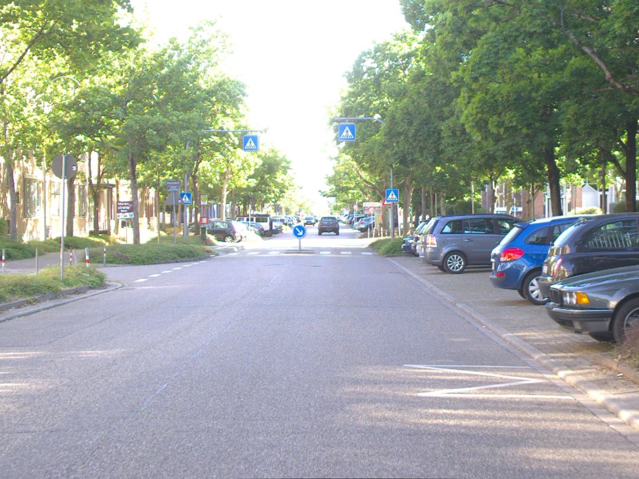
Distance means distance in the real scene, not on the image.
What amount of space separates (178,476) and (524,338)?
10031 mm

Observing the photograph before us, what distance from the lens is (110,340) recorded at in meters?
17.8

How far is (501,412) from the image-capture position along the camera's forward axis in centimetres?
1095

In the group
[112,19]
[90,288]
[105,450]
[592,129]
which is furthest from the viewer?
[592,129]

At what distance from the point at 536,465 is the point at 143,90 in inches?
2004

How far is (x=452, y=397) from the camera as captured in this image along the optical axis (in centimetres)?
1183

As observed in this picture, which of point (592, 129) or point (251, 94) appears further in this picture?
point (251, 94)

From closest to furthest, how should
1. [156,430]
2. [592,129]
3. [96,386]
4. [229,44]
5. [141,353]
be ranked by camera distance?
[156,430]
[96,386]
[141,353]
[592,129]
[229,44]

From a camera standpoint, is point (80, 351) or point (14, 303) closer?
point (80, 351)

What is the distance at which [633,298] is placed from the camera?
14841 millimetres

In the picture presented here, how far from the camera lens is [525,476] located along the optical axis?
324 inches

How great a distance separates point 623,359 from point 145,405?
517 centimetres

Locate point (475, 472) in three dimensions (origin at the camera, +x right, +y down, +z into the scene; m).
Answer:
(0.96, 1.42, 8.38)

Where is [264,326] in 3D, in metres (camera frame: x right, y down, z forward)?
(-0.78, 1.24, 19.65)

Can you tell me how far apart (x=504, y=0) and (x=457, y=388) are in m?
22.5

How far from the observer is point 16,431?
32.5 ft

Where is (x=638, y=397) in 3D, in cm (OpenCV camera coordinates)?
(272, 134, 1161)

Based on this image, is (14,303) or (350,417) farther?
(14,303)

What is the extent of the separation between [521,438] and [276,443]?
1.80 metres

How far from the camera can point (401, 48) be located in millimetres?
78467

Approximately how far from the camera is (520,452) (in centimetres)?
911

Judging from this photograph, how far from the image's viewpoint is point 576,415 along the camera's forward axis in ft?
35.9

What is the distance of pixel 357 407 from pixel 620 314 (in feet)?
15.3
